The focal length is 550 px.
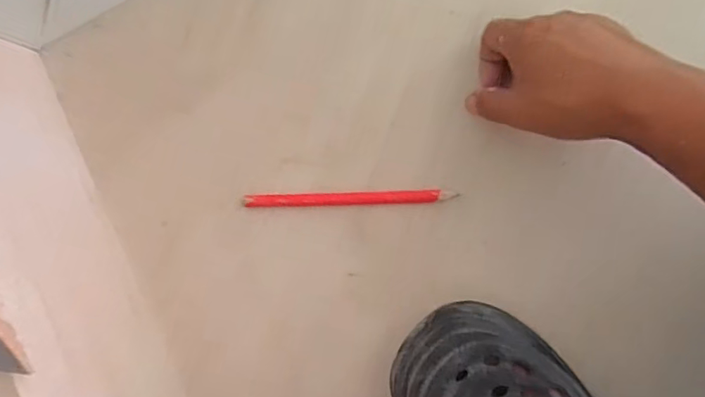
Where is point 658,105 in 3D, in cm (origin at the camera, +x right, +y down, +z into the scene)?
(15.8, -4.8, 28.5)

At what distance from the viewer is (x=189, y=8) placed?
45.4 cm

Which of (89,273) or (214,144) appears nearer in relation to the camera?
(89,273)

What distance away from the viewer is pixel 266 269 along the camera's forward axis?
1.493 feet

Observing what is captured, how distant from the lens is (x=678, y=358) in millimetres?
392

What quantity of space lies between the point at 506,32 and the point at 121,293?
350mm

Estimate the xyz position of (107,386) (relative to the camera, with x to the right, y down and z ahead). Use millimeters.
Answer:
(-167, 128, 377)

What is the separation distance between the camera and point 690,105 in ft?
0.889

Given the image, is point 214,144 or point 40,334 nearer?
point 40,334

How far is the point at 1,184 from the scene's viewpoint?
1.166 feet

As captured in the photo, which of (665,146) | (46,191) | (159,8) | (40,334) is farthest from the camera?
(159,8)

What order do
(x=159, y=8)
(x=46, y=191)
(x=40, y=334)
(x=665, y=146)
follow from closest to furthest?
(x=665, y=146) → (x=40, y=334) → (x=46, y=191) → (x=159, y=8)

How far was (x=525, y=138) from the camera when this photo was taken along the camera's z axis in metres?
0.423

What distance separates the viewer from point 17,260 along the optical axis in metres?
0.337

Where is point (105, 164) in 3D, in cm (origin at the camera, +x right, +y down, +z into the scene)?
(-21.2, -2.9, 47.5)

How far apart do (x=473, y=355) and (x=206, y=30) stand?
0.325 meters

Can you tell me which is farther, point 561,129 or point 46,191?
point 46,191

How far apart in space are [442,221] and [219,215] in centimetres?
18.3

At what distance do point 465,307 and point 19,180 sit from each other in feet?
1.057

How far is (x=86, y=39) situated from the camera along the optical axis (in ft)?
1.560

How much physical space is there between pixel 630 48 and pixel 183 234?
35.3cm

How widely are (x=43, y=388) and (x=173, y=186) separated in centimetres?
19.6

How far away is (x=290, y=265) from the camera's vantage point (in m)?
0.455
